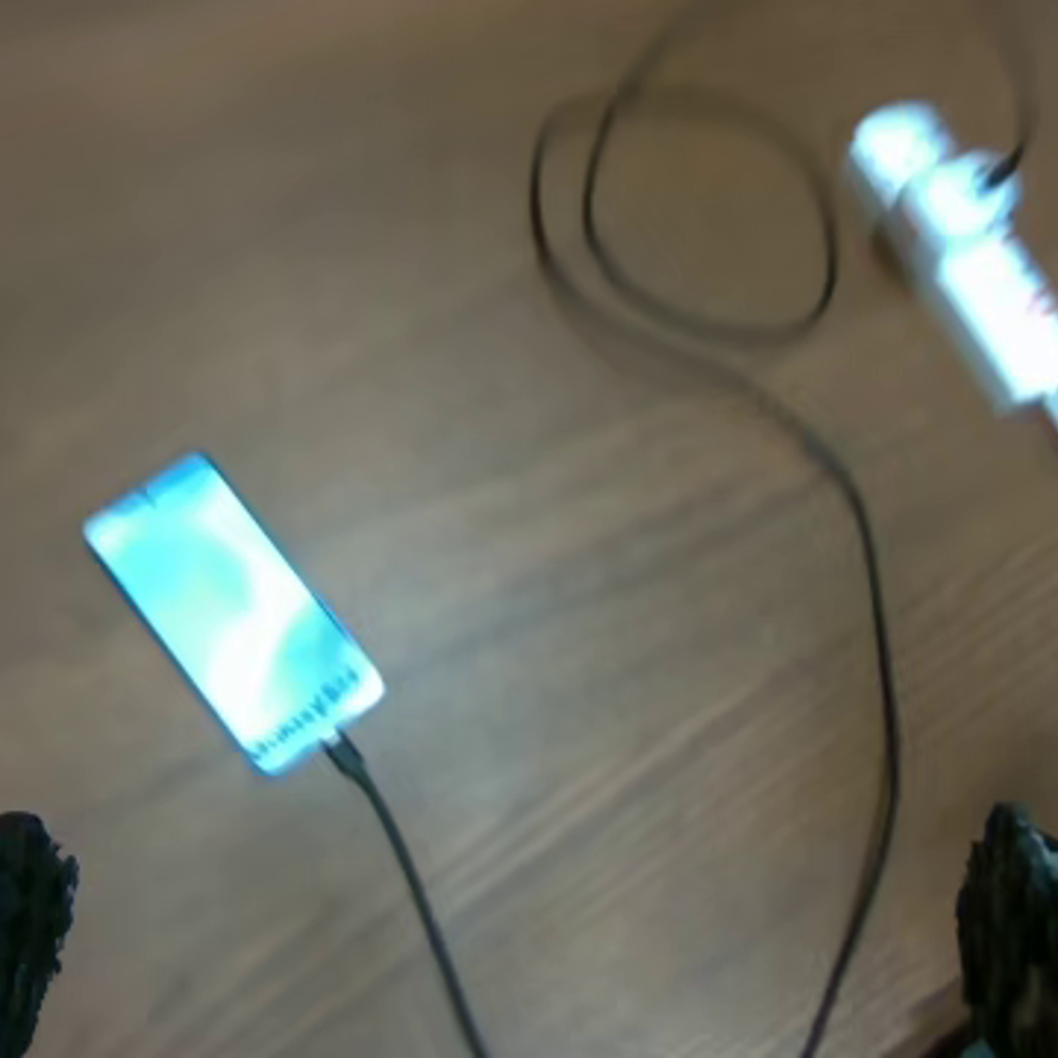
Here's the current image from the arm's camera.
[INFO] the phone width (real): 7.2 cm
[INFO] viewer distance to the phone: 48.2 cm
